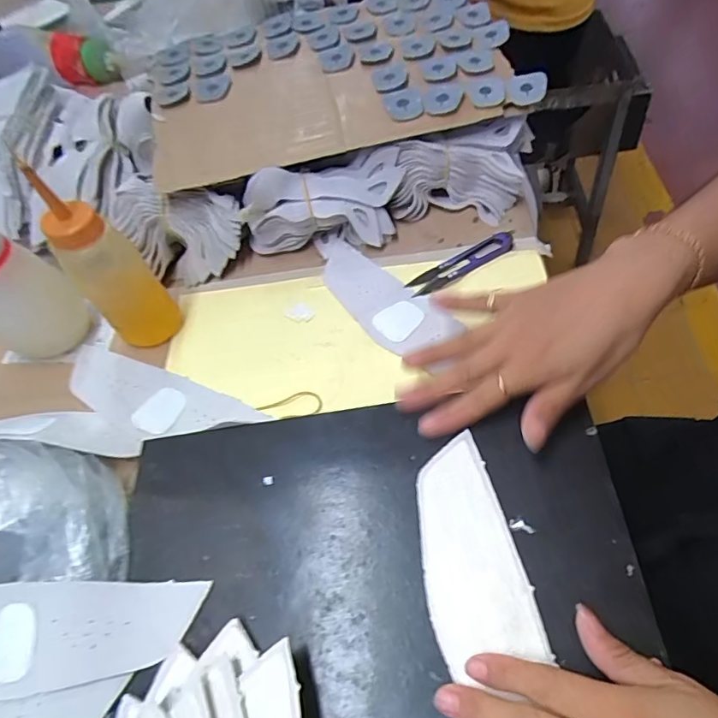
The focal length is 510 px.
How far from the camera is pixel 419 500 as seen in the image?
30.6cm

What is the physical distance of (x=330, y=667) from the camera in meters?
0.263

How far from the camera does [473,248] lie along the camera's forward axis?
0.442 m

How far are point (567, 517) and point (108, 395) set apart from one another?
356 millimetres

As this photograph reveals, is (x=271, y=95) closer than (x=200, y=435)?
No

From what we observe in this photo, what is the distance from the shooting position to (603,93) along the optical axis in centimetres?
101.0

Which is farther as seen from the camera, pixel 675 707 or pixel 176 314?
pixel 176 314

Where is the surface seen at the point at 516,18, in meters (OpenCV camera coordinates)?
(0.262, -0.545, 0.853)

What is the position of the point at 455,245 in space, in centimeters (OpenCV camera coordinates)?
(8.8, -9.9, 45.4)

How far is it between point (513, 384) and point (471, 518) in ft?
0.286

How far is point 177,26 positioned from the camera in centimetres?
65.0

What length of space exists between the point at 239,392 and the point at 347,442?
0.367 feet

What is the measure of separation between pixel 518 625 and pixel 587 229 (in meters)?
1.216

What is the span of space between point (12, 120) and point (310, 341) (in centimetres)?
36.0

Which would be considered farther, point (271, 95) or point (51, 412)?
point (271, 95)

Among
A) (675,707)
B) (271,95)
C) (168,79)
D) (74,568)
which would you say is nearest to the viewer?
(675,707)

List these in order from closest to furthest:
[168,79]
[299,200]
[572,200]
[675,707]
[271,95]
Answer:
[675,707] → [299,200] → [271,95] → [168,79] → [572,200]

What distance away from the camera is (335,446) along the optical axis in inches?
13.28

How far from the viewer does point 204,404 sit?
1.330ft

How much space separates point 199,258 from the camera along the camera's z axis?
18.66 inches

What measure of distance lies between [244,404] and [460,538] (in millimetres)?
198

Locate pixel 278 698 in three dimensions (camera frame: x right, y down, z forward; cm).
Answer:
(-3.9, 16.8, 24.1)

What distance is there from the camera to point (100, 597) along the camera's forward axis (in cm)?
29.8
